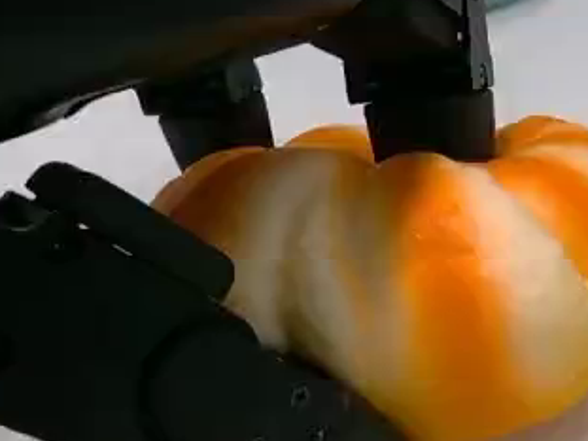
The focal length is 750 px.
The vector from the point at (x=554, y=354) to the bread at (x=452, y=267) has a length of 2.2 cm.
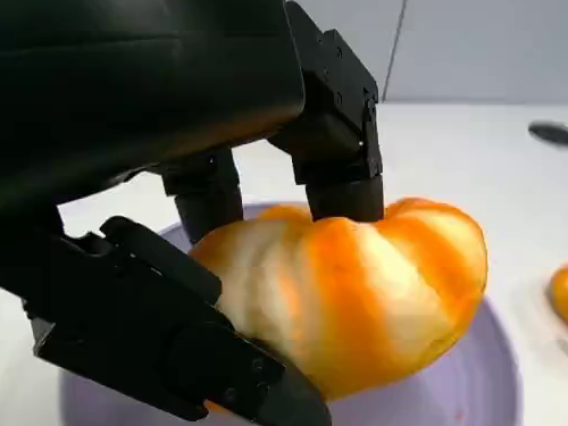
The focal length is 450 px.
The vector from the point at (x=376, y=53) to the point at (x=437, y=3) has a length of 6.7 cm.
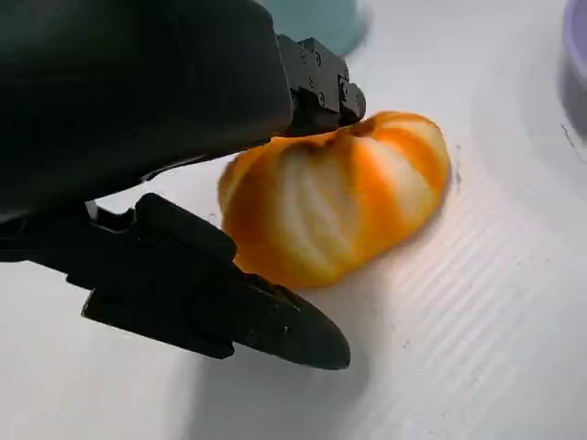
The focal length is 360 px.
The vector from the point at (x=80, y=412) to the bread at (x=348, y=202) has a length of 17.8 cm.
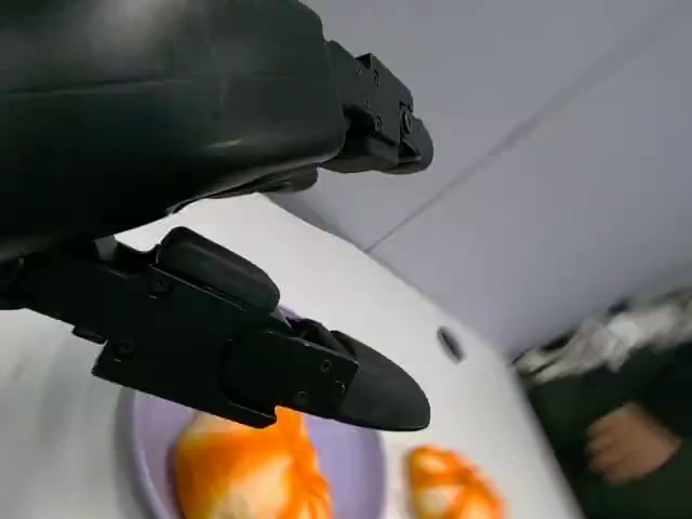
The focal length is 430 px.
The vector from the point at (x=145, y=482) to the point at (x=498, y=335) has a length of 60.7 cm.
